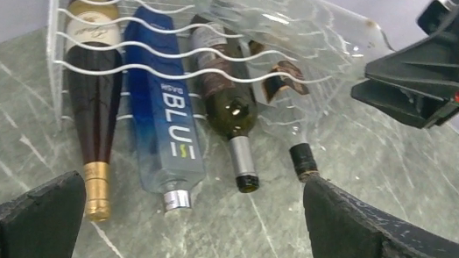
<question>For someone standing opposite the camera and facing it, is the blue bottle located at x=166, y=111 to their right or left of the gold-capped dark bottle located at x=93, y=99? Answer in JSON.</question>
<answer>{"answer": "left"}</answer>
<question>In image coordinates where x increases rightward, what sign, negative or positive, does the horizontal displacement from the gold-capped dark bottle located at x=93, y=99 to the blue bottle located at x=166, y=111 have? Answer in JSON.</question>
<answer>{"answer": "positive"}</answer>
